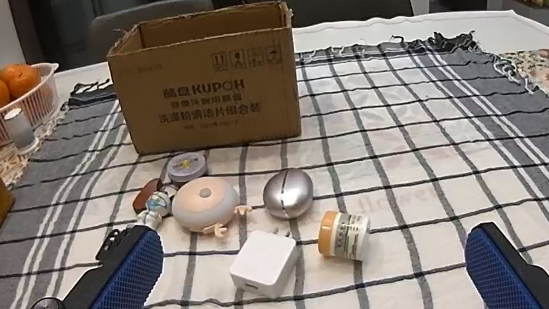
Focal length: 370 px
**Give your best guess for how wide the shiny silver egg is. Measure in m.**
0.051 m

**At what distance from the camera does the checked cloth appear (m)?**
0.424 m

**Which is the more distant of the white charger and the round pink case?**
the round pink case

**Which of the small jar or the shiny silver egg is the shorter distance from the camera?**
the small jar

